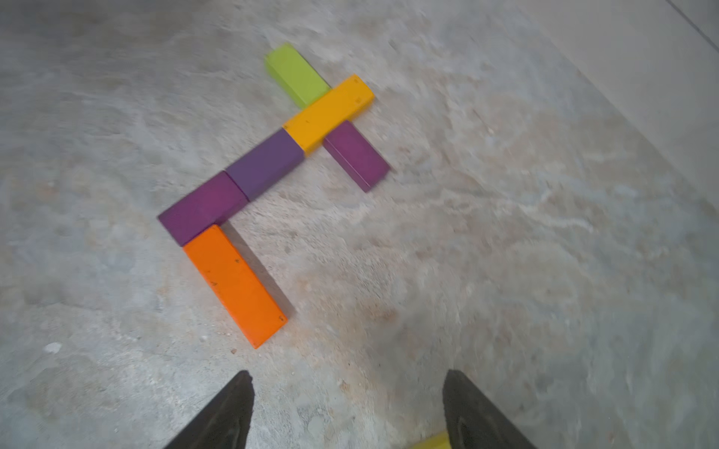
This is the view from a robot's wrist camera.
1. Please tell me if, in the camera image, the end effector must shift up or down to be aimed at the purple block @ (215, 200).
Shift up.
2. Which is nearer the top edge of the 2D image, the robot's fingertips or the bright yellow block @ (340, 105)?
The bright yellow block @ (340, 105) is nearer the top of the 2D image than the robot's fingertips.
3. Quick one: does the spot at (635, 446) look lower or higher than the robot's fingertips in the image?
The spot at (635, 446) is lower in the image.
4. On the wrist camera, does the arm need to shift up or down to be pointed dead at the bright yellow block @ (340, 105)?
Move up in the image.
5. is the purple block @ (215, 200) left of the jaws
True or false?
True
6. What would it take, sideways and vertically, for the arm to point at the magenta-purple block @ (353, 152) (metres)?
Shift 0.002 metres right and 0.049 metres up.
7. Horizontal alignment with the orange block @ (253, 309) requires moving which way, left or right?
Left.
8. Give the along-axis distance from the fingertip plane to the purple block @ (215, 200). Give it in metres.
Approx. 0.132 metres.
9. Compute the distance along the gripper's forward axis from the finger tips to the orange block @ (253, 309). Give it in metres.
Close to 0.083 metres.
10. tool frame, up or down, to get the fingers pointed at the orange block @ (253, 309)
It's down in the gripper's frame.
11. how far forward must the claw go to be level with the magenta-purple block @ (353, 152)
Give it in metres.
Around 0.182 metres forward.
